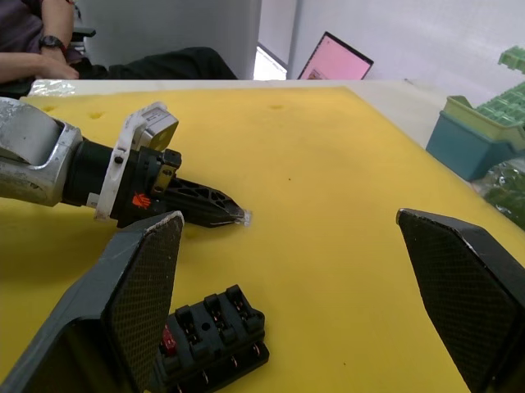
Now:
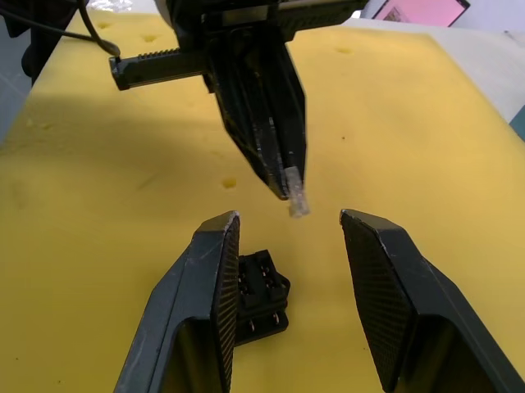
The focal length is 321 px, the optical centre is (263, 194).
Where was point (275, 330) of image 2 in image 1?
[257, 363]
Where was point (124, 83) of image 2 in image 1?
moved
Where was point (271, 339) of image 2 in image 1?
[256, 373]
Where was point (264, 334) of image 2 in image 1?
[248, 368]
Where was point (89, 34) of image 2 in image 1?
hidden
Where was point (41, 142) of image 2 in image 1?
out of view
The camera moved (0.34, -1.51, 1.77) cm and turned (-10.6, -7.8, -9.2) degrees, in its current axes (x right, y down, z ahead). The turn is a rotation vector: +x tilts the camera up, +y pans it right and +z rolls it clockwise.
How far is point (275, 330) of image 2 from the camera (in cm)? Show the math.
Match in image 1: (257, 363)
Lens distortion: small
Without the rotation = (257, 363) rotated by (10.6, 7.8, 9.2) degrees = (279, 294)
Shift in y = 294 - 330 = -36 px
Pixels from centre = 294 - 194 = 100 px
Depth = (focal length * move down - pixels from centre * move ahead) / shift = (321 * (-1.51) - 100 * 1.77) / (-36) = (-484.71 - 177) / (-36) = -661.71 / (-36) = 18.4 cm
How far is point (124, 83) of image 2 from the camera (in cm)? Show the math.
Match in image 1: it moved, so can't triangulate
Depth by eye: about 14.3 cm
